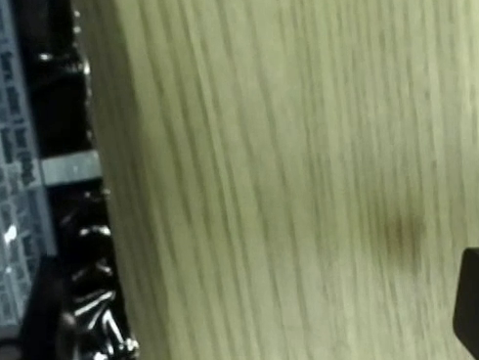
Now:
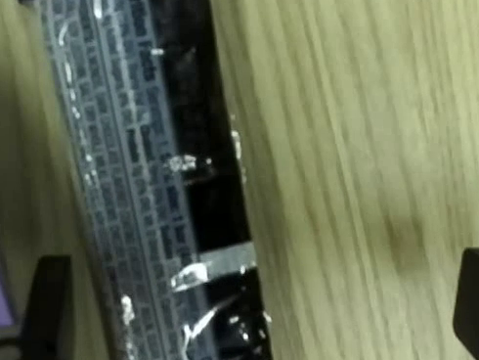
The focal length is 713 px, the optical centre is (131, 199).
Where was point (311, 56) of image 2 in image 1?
out of view
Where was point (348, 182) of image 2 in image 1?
[207, 98]
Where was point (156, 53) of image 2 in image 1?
out of view
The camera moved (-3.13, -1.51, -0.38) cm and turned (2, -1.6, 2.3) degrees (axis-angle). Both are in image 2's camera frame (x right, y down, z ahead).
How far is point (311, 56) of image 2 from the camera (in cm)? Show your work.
Same point in image 1: out of view, so can't triangulate
Depth by eye ≈ 17.0 cm
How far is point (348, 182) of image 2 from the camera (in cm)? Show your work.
Same point in image 1: (207, 98)
Lens distortion: small
Without the rotation = (207, 98) rotated by (-2, 1.6, -2.3) degrees = (223, 120)
Disparity in x = 223 - 348 = -125 px
Pixels from centre = 223 - 131 = 92 px
Depth = (focal length · move right - pixels from centre · move ahead) / disparity = (713 · (-3.13) - 92 · (-0.38)) / (-125) = (-2231.69 - (-34.96)) / (-125) = -2196.73 / (-125) = 17.6 cm
